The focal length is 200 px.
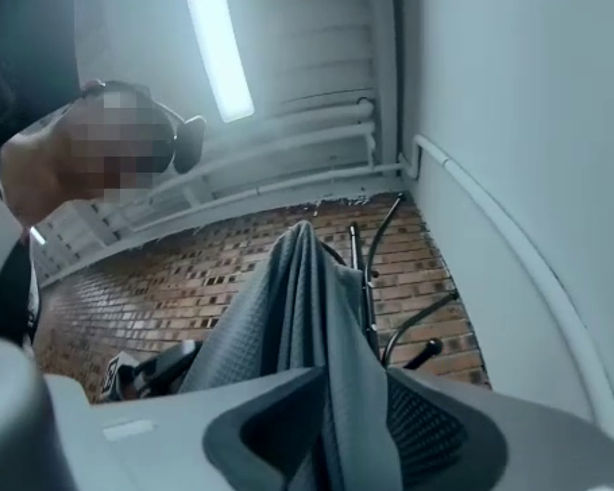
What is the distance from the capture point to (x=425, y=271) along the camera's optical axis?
0.737 metres

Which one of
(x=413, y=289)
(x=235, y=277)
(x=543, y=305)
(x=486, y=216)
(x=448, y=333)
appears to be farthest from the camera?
(x=235, y=277)

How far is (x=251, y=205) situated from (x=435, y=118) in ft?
4.040

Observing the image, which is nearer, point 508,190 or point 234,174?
point 508,190

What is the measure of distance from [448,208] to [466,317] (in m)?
0.430

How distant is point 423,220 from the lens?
3.148 feet

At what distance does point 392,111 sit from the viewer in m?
1.102

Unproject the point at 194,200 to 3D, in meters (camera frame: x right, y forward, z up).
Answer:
(-0.972, 1.733, 0.395)

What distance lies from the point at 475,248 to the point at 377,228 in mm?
541

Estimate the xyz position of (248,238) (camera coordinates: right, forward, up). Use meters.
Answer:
(-0.351, 1.255, 0.047)

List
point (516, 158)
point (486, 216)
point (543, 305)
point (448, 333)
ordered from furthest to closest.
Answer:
point (448, 333), point (486, 216), point (516, 158), point (543, 305)

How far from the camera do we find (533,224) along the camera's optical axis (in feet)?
0.834

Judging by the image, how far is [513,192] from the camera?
30.7 centimetres

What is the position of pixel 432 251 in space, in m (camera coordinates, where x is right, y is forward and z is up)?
(0.558, 0.798, -0.018)

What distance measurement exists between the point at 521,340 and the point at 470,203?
437 mm

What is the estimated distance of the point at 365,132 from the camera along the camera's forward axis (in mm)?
1154

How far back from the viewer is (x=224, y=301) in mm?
946

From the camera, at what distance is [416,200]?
106.6cm

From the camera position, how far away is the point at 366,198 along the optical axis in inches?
48.38

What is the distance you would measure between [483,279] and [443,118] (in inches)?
24.16

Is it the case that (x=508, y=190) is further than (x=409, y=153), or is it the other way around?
(x=409, y=153)

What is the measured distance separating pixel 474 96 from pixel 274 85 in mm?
1326

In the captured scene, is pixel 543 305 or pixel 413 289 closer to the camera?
pixel 543 305
